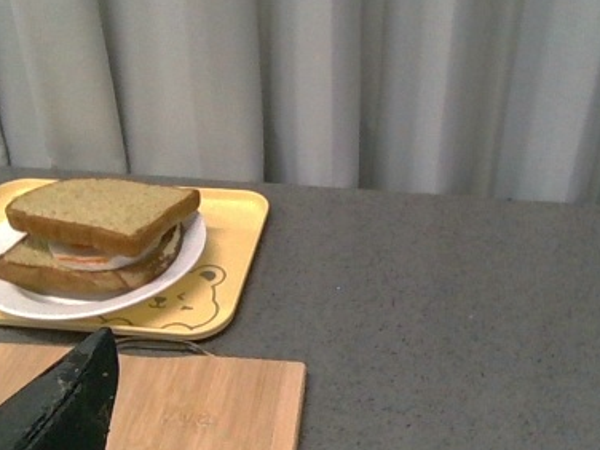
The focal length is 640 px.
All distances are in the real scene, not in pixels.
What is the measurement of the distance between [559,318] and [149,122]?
0.475 m

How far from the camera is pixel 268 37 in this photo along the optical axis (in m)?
0.668

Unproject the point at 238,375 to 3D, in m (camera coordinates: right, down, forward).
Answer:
(-0.044, 0.108, 0.462)

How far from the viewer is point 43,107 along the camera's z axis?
0.703 m

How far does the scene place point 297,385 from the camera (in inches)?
17.85

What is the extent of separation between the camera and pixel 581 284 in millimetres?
568

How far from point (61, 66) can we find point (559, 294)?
1.793ft

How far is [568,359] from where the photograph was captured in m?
0.489

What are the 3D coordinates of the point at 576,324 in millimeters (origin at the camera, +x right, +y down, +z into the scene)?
(229, 83, 522)

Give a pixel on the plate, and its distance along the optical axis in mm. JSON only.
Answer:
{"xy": [2, 292], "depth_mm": 531}

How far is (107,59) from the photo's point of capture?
690mm

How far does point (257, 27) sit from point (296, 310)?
0.304 meters

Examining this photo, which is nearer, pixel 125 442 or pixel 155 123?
pixel 125 442

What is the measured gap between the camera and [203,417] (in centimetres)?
43.1

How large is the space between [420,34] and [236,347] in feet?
1.199

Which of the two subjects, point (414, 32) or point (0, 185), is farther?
point (0, 185)

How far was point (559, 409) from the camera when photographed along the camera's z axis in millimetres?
449

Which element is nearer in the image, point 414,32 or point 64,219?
point 64,219
